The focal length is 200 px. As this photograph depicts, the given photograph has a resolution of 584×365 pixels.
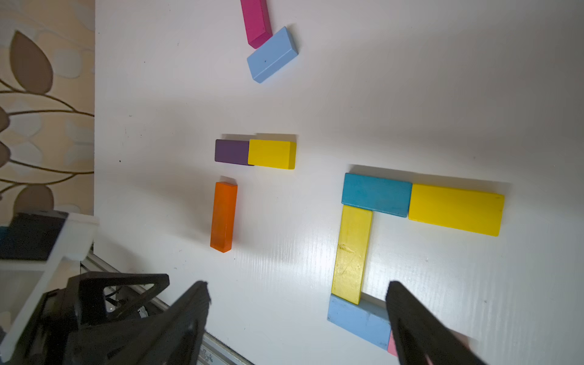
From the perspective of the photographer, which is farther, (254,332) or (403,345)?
(254,332)

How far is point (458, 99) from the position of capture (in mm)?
171

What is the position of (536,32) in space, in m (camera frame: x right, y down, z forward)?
(0.179, -0.102, 0.150)

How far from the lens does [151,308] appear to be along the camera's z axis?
383 mm

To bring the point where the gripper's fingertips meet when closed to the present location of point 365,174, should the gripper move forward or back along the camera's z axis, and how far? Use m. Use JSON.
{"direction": "forward", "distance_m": 0.110}

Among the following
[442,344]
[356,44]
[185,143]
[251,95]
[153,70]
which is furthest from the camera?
[153,70]

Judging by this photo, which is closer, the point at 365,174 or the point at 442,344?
the point at 442,344

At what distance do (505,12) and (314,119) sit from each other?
167 mm

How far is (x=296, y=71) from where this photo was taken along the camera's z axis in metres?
0.23

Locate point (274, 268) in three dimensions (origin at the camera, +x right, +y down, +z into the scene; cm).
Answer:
(-2.4, 10.3, 25.6)

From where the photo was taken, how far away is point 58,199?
50.0 cm

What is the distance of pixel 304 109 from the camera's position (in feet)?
0.76

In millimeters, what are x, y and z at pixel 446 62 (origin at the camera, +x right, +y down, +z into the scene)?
(130, -94, 174)

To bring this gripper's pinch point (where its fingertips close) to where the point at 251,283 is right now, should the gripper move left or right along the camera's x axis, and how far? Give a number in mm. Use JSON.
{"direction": "left", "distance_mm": 58}

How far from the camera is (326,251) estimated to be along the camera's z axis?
225mm

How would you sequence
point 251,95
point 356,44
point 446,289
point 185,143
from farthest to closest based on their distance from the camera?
1. point 185,143
2. point 251,95
3. point 356,44
4. point 446,289

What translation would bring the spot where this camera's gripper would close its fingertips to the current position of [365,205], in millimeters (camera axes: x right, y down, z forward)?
(67, -28, 98)

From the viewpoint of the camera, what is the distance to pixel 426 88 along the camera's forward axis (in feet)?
0.59

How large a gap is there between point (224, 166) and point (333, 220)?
16.8 cm

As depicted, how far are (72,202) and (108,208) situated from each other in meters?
0.17

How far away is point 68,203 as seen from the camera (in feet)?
1.69

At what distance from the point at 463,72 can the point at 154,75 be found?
43.8 cm

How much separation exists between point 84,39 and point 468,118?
781 mm

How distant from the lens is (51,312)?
18.5 cm

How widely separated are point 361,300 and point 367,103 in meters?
0.18

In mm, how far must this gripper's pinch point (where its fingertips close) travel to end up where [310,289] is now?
156
